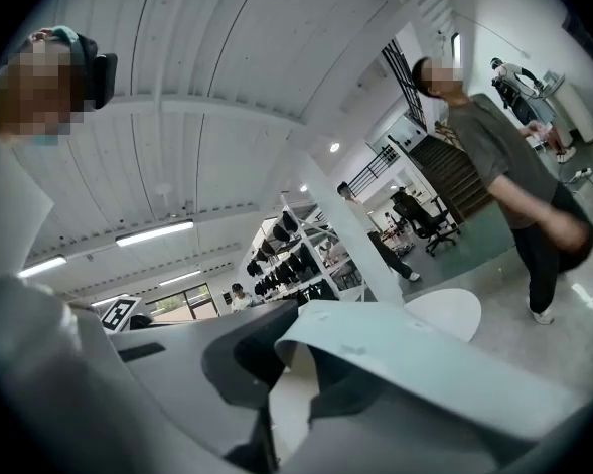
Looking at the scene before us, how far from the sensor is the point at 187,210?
2325 mm

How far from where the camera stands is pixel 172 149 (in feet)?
4.311

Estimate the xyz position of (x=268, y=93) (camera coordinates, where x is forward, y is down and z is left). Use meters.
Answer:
(1.288, -1.581, 0.328)

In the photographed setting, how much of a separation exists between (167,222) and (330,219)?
8.611ft

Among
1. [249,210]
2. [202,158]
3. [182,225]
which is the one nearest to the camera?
[202,158]

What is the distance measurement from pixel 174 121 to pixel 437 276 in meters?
3.310

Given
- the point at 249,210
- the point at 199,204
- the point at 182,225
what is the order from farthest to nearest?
the point at 249,210
the point at 199,204
the point at 182,225

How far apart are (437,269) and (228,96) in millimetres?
3103

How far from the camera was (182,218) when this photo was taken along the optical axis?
93.74 inches

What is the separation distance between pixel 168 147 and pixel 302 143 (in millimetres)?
1677

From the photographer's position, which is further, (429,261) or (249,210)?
(249,210)

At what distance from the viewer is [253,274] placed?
293.9 cm

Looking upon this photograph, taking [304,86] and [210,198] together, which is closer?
[304,86]

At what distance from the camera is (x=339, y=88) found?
1.298 meters

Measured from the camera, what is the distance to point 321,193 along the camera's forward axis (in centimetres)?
186.6

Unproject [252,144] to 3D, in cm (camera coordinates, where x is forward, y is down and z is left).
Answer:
(186.3, -126.4, 61.8)

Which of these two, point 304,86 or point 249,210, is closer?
point 304,86

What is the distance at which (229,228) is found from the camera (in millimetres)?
3606

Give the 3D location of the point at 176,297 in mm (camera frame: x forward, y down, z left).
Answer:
(4741, 2282, 4453)

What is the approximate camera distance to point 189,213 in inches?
94.93

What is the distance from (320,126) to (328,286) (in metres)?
1.966

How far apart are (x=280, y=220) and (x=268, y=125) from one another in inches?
49.96

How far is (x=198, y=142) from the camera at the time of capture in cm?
143.6
